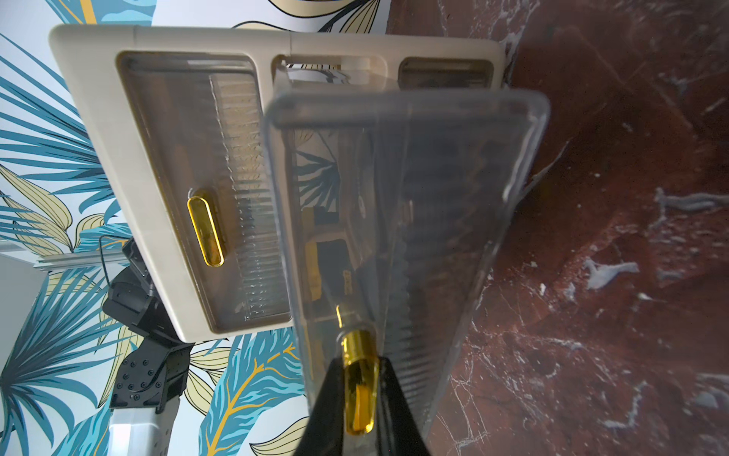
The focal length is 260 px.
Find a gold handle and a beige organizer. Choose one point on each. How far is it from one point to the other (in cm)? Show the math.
Gold handle: at (201, 208), depth ≈ 15.9 cm
Beige organizer: at (173, 92), depth ≈ 13.3 cm
Offset across the image ≈ 5.4 cm
Depth offset = 15.9 − 13.3 = 2.6 cm
Straight-line distance = √(offset across the image² + depth offset²) = √(5.4² + 2.6²) = 6.0 cm
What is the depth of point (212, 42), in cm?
12.3
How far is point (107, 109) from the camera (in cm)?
12.7
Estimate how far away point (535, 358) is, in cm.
17.6
